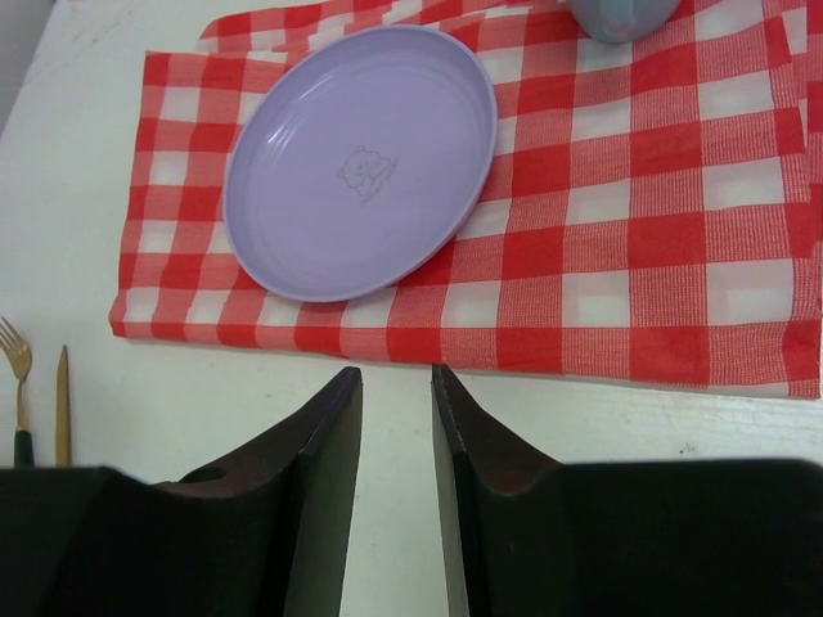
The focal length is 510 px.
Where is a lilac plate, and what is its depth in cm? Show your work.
Pixel: (358, 167)
Edges: (250, 274), (471, 53)
Size in the image = √((471 - 250)² + (274 - 53)²) = 313 px
True size ≈ 19.5 cm
Distance = focal length × true size / size in the image = 510 × 19.5 / 313 = 31.8 cm
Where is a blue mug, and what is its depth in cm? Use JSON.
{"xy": [607, 19], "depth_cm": 27.9}
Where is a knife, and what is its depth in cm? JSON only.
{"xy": [64, 420], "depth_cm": 40.4}
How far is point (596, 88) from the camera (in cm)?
29.4
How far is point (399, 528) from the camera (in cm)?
27.7
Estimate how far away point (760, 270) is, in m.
0.21
